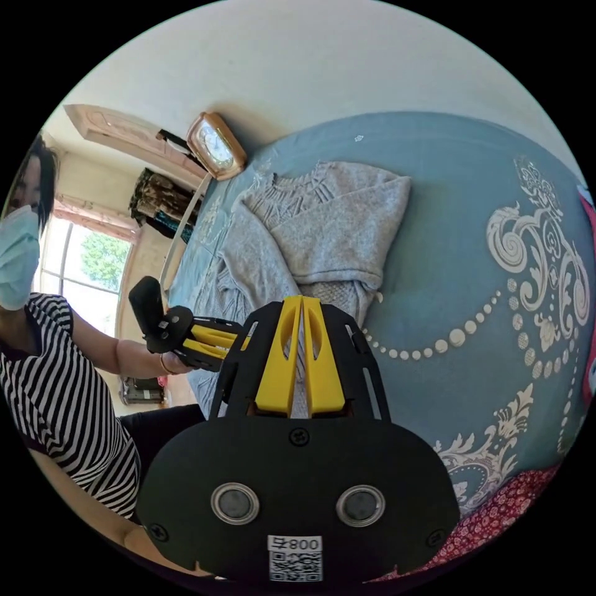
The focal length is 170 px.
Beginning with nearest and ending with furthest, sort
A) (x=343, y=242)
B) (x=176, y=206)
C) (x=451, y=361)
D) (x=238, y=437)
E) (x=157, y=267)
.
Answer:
1. (x=238, y=437)
2. (x=451, y=361)
3. (x=343, y=242)
4. (x=176, y=206)
5. (x=157, y=267)

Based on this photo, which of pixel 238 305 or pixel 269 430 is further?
pixel 238 305

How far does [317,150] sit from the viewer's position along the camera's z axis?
0.340 metres

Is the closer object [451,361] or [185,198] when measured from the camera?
[451,361]

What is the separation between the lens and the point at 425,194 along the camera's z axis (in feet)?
0.597

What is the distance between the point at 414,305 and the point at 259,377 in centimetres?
19.3

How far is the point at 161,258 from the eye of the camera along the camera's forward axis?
2.267 metres

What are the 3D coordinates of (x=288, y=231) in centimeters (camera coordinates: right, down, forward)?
(-2.4, -13.5, 31.9)

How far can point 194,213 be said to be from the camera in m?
1.632

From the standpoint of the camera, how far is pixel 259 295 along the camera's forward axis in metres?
0.340

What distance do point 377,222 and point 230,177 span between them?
2.763ft

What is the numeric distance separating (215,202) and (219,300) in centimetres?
60.3

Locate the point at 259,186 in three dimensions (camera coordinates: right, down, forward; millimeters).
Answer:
(-129, -367, 473)

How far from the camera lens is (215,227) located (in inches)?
24.95

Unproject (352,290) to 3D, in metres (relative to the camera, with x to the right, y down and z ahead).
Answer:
(0.068, -0.015, 0.222)

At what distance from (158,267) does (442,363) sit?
3.391 m

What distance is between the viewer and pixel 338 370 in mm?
71

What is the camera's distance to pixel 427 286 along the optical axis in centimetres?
17.5

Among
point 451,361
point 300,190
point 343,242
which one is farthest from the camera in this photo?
point 300,190

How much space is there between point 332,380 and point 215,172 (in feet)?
3.676

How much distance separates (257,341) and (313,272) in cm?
19.7

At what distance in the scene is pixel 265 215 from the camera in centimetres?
39.6

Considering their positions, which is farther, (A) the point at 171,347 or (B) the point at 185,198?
(B) the point at 185,198
